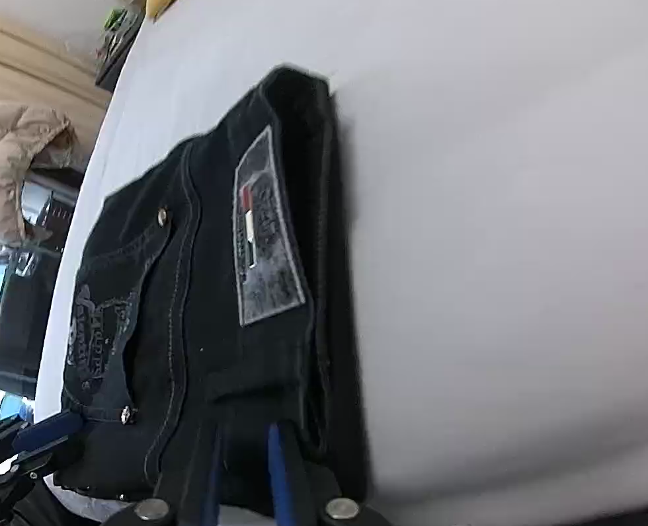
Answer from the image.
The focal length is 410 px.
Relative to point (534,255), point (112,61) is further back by 147cm.
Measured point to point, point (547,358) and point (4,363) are 153cm apart.
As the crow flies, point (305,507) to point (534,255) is 11cm.
